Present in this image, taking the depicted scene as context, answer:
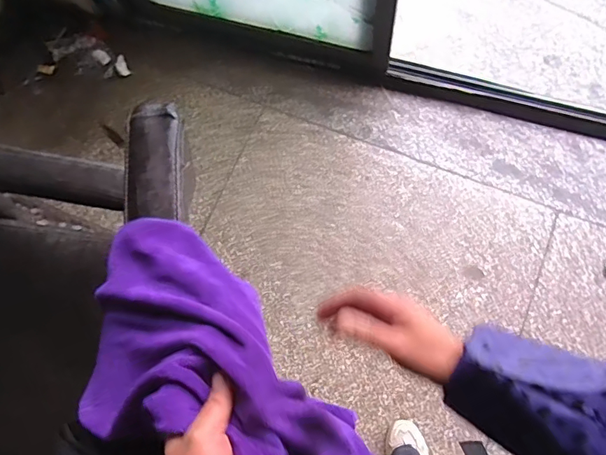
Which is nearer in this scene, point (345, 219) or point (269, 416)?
point (269, 416)

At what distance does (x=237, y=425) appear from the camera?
1.131 ft

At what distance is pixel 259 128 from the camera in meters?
1.469

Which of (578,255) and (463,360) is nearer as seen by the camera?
(463,360)

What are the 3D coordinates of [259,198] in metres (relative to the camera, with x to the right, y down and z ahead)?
(-0.125, -0.080, 1.406)

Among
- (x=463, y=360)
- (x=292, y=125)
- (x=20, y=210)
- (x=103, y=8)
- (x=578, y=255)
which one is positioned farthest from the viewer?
(x=103, y=8)

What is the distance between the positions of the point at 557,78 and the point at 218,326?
1480mm

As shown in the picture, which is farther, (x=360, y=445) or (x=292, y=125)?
(x=292, y=125)

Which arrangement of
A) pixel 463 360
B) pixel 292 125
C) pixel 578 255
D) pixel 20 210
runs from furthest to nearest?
pixel 292 125
pixel 578 255
pixel 20 210
pixel 463 360

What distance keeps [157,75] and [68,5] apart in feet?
1.219

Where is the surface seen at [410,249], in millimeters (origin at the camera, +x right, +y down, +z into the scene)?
(307, 66, 1312)

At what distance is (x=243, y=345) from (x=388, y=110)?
1.220 m

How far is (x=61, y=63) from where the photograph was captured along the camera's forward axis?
5.138 feet

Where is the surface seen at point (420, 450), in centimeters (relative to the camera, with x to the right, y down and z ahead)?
(29.8, 56.2, 112.6)

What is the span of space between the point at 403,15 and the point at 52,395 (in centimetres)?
146.1

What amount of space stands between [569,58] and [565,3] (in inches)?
8.22

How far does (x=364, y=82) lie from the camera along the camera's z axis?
1.471 metres

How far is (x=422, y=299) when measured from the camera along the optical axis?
1.272 metres

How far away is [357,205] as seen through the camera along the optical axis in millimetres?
1366

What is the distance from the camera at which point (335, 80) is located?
150.5 cm

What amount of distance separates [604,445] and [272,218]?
44.37 inches

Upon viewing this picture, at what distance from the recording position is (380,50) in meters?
1.379

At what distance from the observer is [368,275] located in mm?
1301
